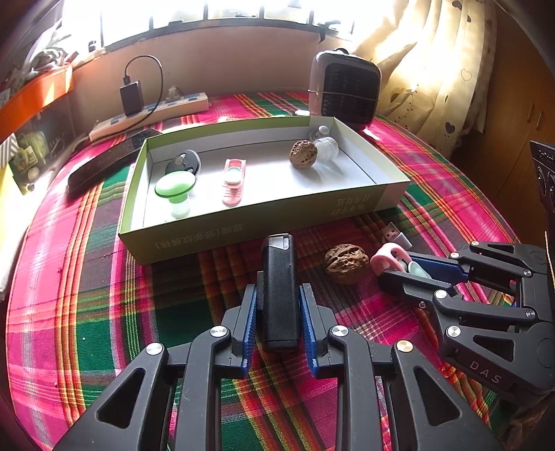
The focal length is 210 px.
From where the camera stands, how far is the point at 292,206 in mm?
141

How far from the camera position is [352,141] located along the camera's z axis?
0.23m

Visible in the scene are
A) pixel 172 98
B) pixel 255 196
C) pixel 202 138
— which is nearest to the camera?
pixel 255 196

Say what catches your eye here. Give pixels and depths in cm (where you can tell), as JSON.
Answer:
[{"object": "black rectangular lighter-like case", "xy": [280, 291], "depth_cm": 10.6}, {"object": "plaid cloth", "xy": [87, 312]}]

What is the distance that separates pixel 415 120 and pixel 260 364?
0.84m

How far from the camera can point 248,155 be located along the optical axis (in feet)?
0.75

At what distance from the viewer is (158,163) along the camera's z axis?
0.21 metres

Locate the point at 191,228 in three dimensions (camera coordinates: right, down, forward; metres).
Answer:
(-0.053, -0.004, 0.123)

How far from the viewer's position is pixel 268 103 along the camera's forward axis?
15.33 inches

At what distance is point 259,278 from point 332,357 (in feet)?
0.20

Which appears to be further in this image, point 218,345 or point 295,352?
point 295,352

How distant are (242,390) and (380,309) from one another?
0.331 feet

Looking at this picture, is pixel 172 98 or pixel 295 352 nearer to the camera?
pixel 295 352

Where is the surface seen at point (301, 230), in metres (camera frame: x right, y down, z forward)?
(0.018, -0.004, 0.166)

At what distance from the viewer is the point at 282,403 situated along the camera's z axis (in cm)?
8.8

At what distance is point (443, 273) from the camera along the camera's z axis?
112mm

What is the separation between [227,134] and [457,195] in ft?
1.12

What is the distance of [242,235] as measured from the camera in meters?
0.15
